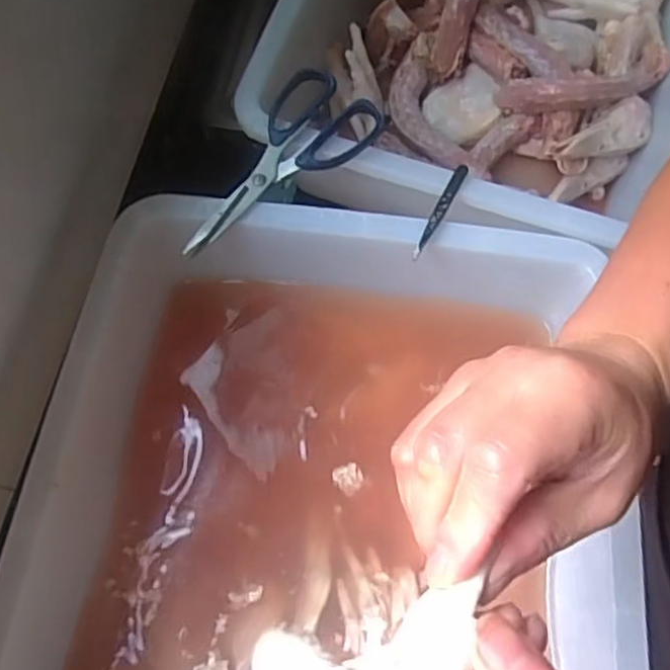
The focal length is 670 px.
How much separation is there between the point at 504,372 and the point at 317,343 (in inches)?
12.80

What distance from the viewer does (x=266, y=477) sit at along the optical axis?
522mm

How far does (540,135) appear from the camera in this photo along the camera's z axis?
62.9cm

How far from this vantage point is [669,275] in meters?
0.292

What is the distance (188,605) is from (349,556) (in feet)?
0.383

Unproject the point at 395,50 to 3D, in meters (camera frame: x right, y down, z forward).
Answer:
(0.064, -0.301, 0.678)

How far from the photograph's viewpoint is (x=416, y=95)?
2.138 ft

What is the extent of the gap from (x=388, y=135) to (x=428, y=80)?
0.072m

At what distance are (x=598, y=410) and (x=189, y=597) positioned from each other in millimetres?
364

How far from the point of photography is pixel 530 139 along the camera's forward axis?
2.086 ft

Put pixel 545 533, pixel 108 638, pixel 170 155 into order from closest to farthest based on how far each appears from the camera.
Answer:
pixel 545 533 < pixel 108 638 < pixel 170 155

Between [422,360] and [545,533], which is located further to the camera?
[422,360]

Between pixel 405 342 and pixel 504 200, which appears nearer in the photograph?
pixel 504 200

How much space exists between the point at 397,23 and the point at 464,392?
0.533 metres

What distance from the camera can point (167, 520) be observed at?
1.668ft

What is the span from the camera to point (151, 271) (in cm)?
52.0

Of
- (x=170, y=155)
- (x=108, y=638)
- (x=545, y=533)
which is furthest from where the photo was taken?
(x=170, y=155)

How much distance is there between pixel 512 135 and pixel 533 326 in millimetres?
209

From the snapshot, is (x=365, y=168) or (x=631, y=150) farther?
(x=631, y=150)

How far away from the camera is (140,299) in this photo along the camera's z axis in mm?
522

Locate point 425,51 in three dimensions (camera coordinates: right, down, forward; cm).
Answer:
(9.3, -29.1, 65.6)

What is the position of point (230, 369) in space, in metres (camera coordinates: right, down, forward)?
(-0.084, 0.026, 0.543)

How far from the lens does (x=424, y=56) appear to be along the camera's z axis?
65.0 cm
